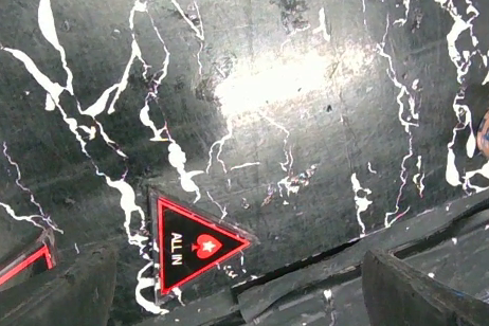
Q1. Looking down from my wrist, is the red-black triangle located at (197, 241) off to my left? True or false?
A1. true

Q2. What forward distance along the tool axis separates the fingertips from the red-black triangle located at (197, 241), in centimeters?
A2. 6.4 centimeters

